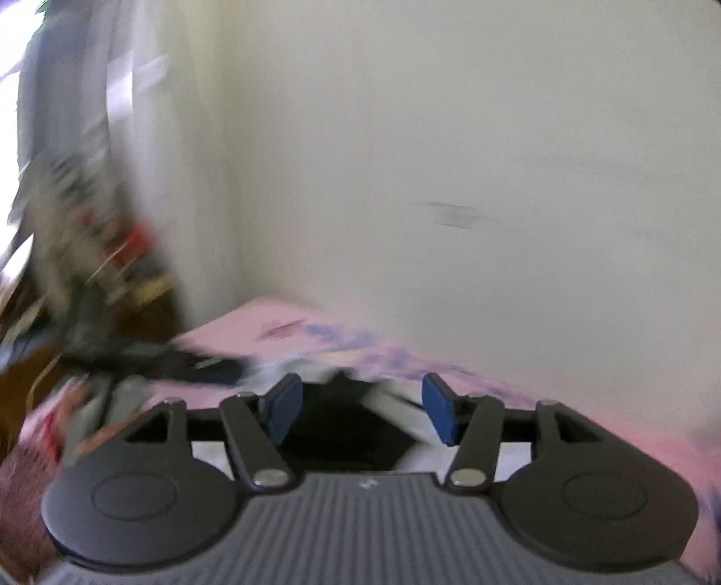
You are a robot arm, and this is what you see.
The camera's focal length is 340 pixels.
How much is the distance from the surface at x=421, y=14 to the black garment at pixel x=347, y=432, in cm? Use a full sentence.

Going straight from the surface at x=421, y=14 to the black garment at pixel x=347, y=432 covers 48.4 centimeters.

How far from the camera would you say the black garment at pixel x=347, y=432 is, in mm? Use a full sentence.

The distance between the lens and the black garment at pixel x=347, y=432 is 345 millimeters.

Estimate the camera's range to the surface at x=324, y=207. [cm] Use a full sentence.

The surface at x=324, y=207 appears at a camera distance of 51.0 centimeters.

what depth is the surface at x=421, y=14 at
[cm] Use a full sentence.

From the viewpoint of this photo, the surface at x=421, y=14 is 28.0 centimeters away.

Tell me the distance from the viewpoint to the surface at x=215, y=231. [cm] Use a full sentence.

Relative to the camera, the surface at x=215, y=231 sits at a depth of 70.8 centimeters.

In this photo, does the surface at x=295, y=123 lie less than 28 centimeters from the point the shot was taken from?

no

